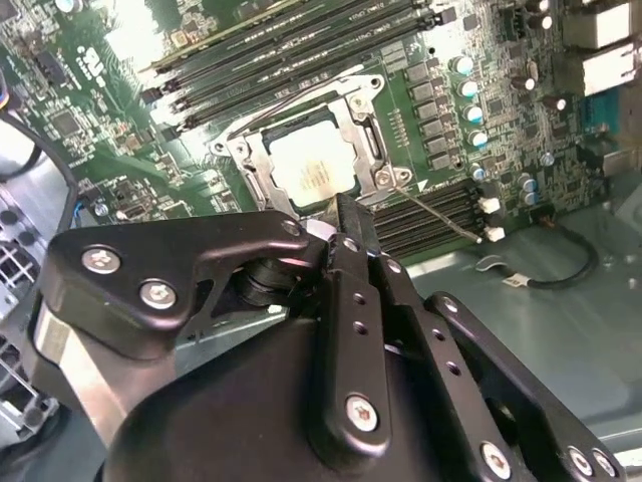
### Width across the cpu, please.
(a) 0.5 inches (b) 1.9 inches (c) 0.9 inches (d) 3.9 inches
(b) 1.9 inches

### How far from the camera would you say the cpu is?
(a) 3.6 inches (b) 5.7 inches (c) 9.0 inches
(c) 9.0 inches

